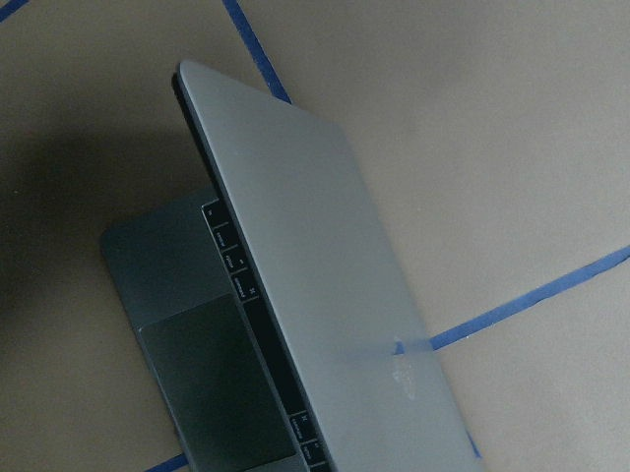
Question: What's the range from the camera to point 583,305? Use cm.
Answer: 32.6 cm

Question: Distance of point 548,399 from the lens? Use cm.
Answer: 33.3 cm

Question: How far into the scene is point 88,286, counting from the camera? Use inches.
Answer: 15.1 in

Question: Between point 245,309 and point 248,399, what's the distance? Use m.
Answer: 0.073 m

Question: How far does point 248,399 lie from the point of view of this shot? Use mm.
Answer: 361 mm

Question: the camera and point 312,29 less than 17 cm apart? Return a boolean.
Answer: False

